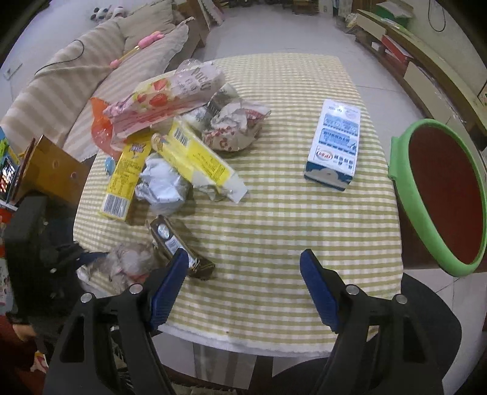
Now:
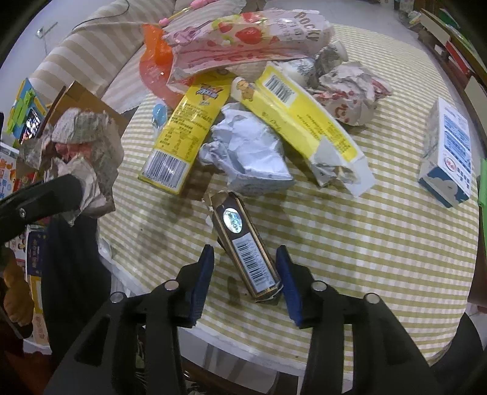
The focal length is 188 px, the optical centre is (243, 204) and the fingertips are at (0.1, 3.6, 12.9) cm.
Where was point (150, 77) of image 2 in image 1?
[100, 138]
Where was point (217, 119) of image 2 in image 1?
[143, 167]
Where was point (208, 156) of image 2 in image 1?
[140, 193]
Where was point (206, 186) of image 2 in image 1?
[145, 215]
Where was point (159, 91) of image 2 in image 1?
[107, 148]
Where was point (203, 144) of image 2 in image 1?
[136, 185]
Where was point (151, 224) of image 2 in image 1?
[113, 248]
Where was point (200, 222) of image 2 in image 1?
[145, 240]
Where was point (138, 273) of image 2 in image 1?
[110, 288]
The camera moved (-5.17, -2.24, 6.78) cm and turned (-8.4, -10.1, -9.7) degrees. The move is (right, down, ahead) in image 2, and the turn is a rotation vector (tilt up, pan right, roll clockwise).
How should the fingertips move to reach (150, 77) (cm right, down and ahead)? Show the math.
Match in image 1: (100, 138)
Lens distortion: too large to triangulate
Depth ~ 13.5 cm
Right of the camera ~ -9.2 cm
Down from the camera ~ -12.5 cm
From the fingertips = (right, down, depth) - fingertips = (-9.2, -12.5, 13.5) - (0.1, 3.6, 12.9) = (-9.3, -16.1, 0.6) cm
Is that point where the fingertips would close? no
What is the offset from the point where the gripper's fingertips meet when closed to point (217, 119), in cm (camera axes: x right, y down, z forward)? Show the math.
Match in image 1: (143, 167)
Lens distortion: too large to triangulate
Depth ~ 13.7 cm
Right of the camera ~ -2.0 cm
Down from the camera ~ -6.8 cm
From the fingertips = (right, down, depth) - fingertips = (-2.0, -6.8, 13.7) - (0.1, 3.6, 12.9) = (-2.1, -10.4, 0.8) cm
Is that point where the fingertips would close? no
